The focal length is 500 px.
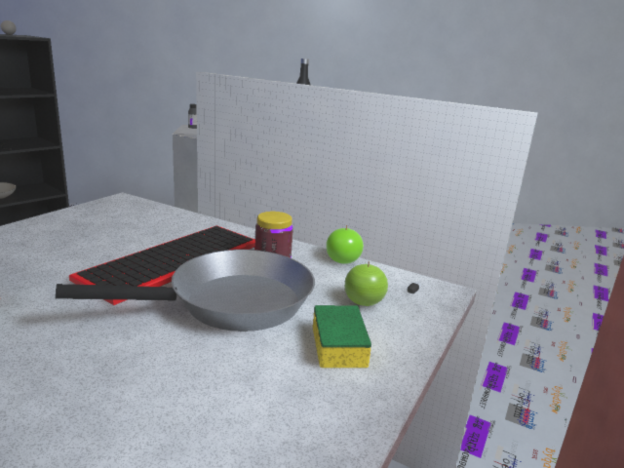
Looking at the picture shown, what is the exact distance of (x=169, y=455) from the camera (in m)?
0.542

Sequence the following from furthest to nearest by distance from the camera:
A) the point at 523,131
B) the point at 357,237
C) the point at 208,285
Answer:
1. the point at 523,131
2. the point at 357,237
3. the point at 208,285

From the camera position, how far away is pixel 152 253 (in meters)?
0.983

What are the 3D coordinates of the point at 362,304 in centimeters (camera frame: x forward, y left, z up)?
(86.2, -8.7, -12.2)

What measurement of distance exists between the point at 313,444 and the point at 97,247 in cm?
67.3

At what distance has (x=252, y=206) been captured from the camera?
1584 mm

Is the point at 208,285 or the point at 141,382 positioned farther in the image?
the point at 208,285

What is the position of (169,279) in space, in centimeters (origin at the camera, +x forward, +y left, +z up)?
(90.4, 25.8, -8.2)

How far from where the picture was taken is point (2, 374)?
0.644 m

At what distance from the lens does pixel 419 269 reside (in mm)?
1369

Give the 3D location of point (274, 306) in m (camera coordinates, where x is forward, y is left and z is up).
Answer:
(0.847, 0.064, -0.123)

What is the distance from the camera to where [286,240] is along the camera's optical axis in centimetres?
96.6

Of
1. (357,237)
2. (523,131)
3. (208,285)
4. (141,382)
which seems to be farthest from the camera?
(523,131)

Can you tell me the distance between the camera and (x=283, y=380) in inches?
26.50

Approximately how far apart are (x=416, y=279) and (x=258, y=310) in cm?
34.1

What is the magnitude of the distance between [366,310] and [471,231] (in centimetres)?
52.9

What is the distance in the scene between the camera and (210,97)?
60.66 inches

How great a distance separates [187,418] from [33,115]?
2297 millimetres

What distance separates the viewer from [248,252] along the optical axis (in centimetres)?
95.7

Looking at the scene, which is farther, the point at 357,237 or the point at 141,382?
the point at 357,237

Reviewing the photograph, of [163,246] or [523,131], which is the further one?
[523,131]

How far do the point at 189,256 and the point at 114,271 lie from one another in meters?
0.142

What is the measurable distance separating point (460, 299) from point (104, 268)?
0.654 meters
